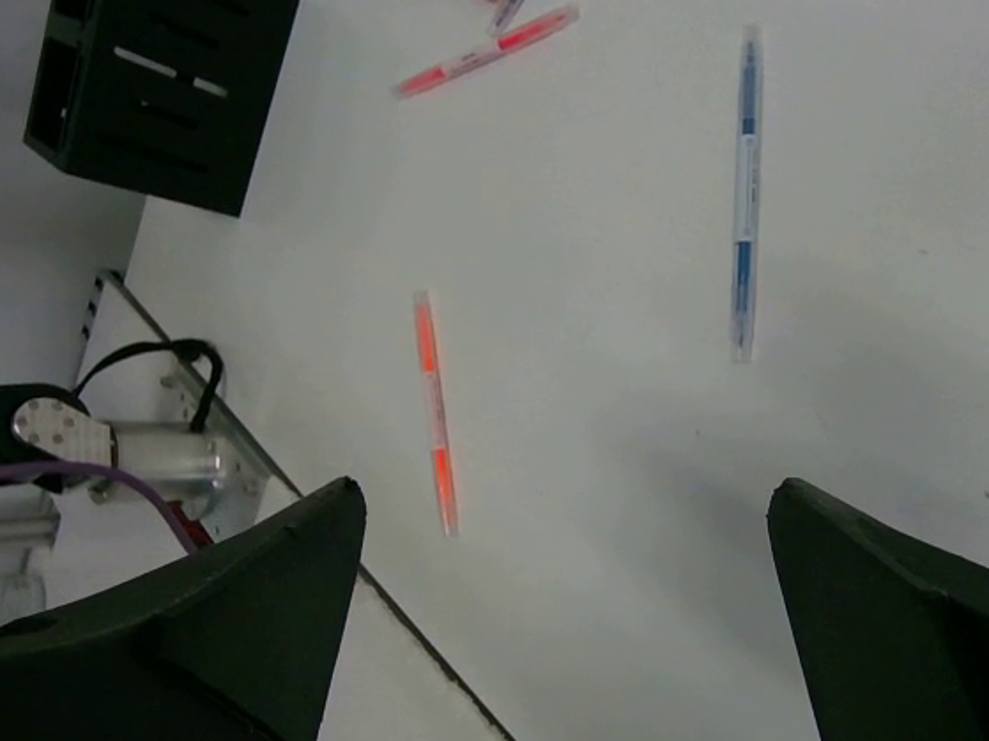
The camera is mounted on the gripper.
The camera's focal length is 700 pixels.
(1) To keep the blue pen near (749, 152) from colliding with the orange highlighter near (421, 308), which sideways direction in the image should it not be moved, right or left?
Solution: left
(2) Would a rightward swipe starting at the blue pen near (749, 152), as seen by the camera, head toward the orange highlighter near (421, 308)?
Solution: no
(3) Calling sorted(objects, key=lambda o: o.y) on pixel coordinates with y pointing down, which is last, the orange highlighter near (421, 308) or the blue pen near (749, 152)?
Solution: the orange highlighter
